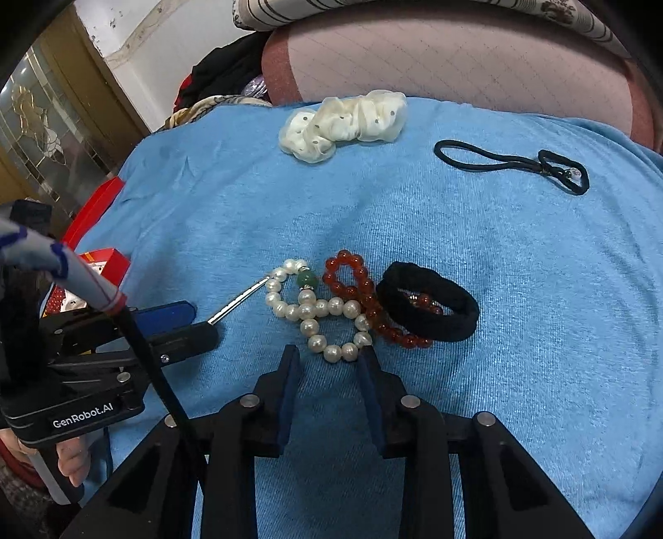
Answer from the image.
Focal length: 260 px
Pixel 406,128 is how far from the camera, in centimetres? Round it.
22 centimeters

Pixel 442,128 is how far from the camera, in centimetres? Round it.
20 centimeters

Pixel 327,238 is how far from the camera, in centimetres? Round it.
16 centimeters

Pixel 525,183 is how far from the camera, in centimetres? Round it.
14 centimeters

